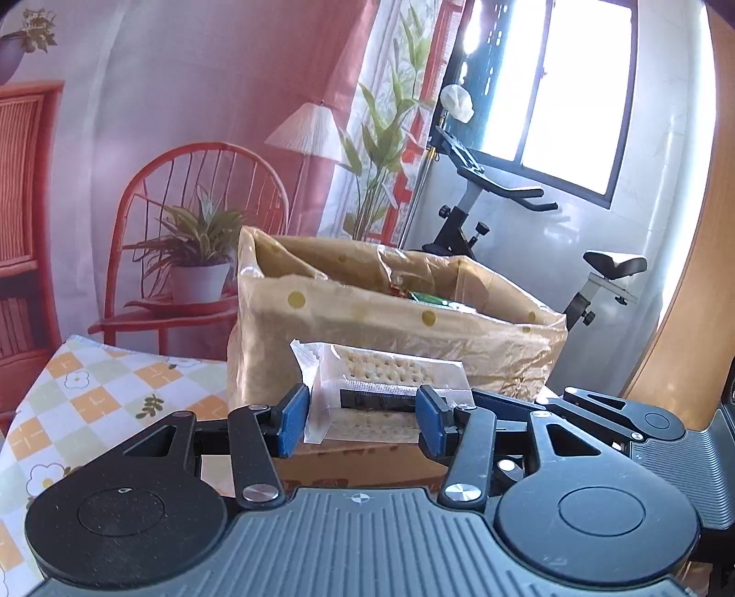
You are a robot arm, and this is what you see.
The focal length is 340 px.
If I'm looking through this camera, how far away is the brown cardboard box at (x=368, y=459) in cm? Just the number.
29.8

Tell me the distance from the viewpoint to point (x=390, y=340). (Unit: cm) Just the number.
23.9

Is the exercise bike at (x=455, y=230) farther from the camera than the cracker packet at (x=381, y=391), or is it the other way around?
exercise bike

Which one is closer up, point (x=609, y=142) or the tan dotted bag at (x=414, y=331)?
tan dotted bag at (x=414, y=331)

